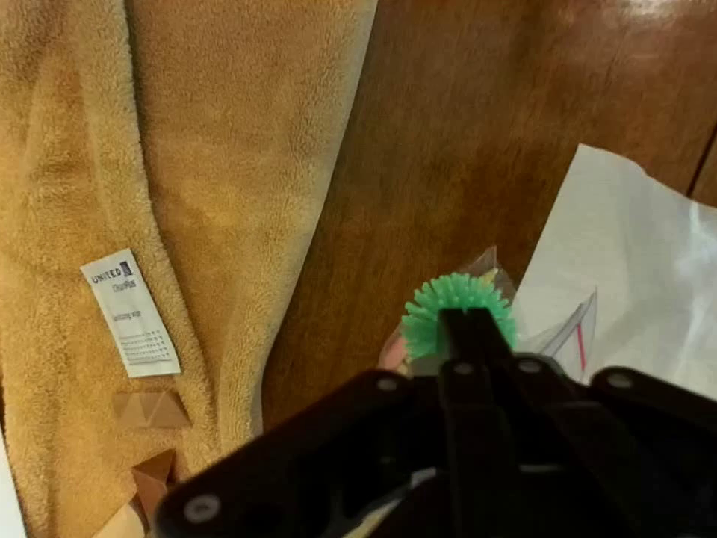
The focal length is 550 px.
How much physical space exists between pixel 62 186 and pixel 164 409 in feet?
0.488

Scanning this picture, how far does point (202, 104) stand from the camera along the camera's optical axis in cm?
32.2

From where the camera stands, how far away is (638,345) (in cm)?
29.4

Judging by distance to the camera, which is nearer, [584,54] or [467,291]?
[467,291]

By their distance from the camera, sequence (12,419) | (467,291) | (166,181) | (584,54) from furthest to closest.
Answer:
(12,419) → (166,181) → (584,54) → (467,291)

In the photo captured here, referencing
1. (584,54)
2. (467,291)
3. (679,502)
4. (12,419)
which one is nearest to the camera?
(679,502)

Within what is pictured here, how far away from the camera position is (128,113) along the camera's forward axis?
317mm

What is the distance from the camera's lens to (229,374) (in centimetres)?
32.6

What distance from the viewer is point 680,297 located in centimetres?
27.6

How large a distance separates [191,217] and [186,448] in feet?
0.470

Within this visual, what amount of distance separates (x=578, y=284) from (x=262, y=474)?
9.95 inches

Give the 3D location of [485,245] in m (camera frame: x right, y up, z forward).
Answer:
(0.073, 0.013, 0.312)

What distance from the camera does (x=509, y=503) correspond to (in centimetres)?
7.6

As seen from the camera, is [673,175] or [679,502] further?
[673,175]

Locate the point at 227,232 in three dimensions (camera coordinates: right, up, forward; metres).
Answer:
(-0.079, 0.022, 0.332)

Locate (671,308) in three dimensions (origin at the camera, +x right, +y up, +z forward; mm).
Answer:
(162, -20, 281)

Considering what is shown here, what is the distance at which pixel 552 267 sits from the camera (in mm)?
304

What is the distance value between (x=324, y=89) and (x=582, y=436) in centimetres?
25.7

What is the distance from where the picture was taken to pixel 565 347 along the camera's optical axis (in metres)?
0.308

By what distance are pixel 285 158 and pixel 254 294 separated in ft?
0.265

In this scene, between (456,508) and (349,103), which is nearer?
(456,508)

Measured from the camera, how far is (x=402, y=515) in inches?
3.38

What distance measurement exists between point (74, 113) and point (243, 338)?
0.165 metres
